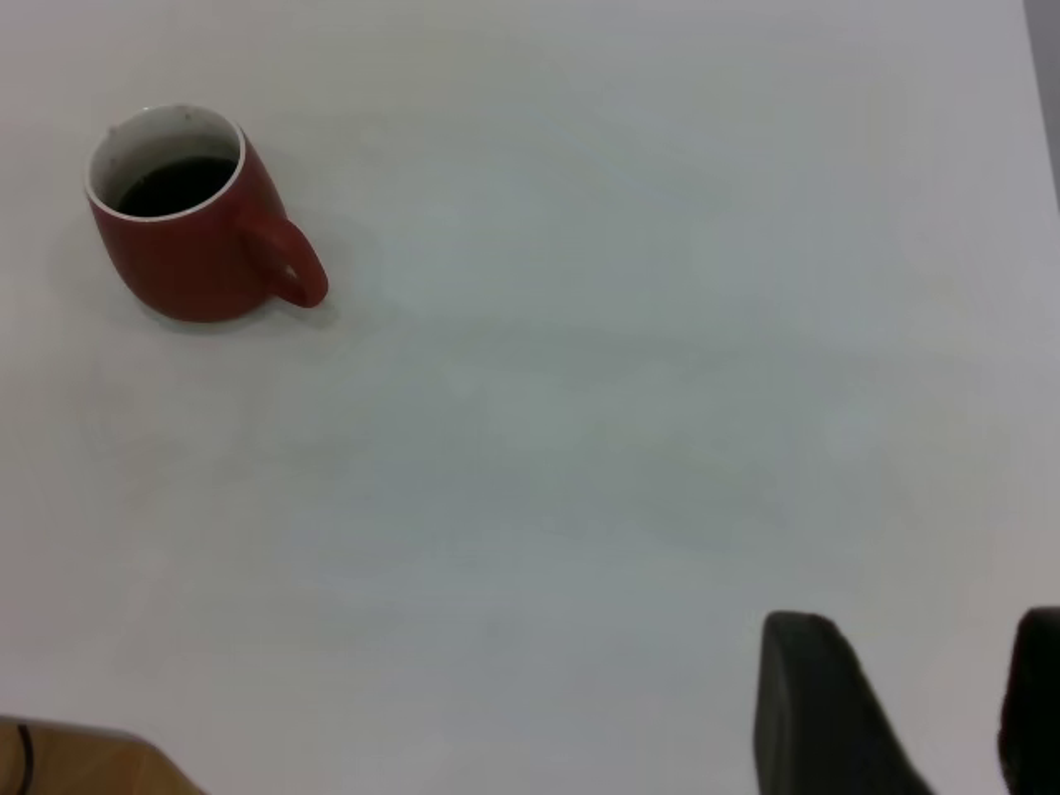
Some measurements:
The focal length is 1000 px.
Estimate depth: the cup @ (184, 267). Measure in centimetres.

Roughly 52.9 cm from the viewpoint.

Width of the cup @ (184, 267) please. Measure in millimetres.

Around 96 mm across.

